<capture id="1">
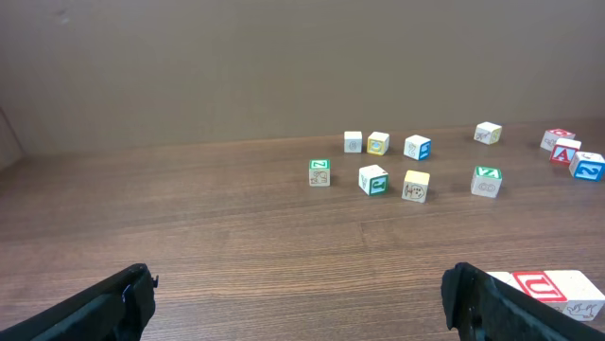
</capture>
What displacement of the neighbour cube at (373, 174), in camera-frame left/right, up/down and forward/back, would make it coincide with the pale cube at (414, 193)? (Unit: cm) right by 5.3 cm, down by 2.5 cm, back by 1.5 cm
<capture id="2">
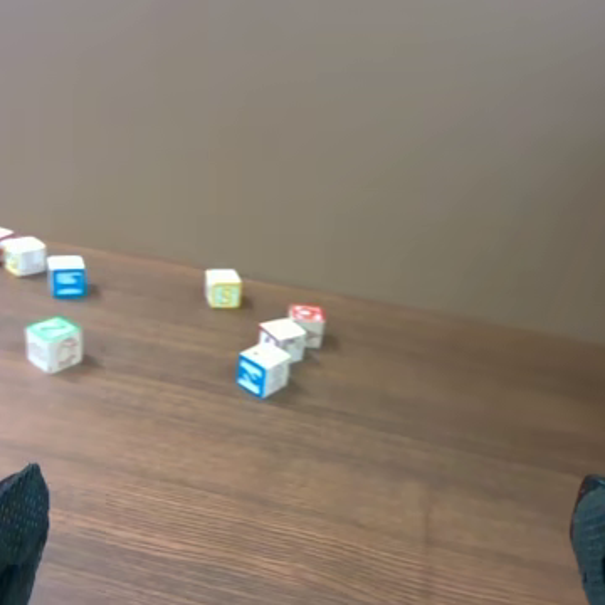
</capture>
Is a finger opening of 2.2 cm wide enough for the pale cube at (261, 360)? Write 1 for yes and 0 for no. 0
